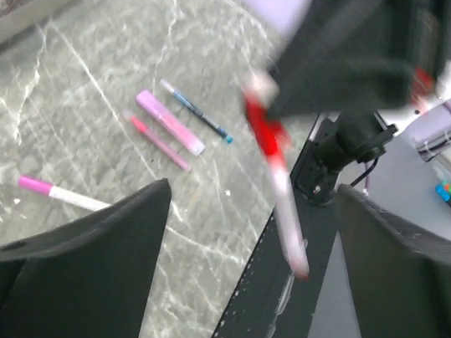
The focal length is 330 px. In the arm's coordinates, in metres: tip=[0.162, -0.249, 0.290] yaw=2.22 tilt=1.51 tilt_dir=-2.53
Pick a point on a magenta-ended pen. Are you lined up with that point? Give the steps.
Magenta-ended pen: at (147, 102)
Spot straight below the gripper: (128, 296)
Gap right in the picture ≈ -0.038 m (measured parallel to the ground, though from here the point appears right of the landing spot)
Gap up in the picture ≈ 0.243 m
Picture right, in the arm's axes = (cos(yaw), sin(yaw)) = (cos(2.22), sin(2.22)) = (-0.605, 0.797)
Picture up, in the arm's axes = (-sin(yaw), cos(yaw)) = (-0.797, -0.605)
Move = gap right × picture right + gap up × picture up = -0.038 × (-0.605, 0.797) + 0.243 × (-0.797, -0.605) = (-0.171, -0.177) m
Goal = tip + move = (0.162, -0.249) + (-0.171, -0.177) = (-0.009, -0.426) m
Distance to move = √((-0.171)² + (-0.177)²) = 0.246 m
Lined up (within 0.02 m)? 0.246 ≥ 0.02, so no
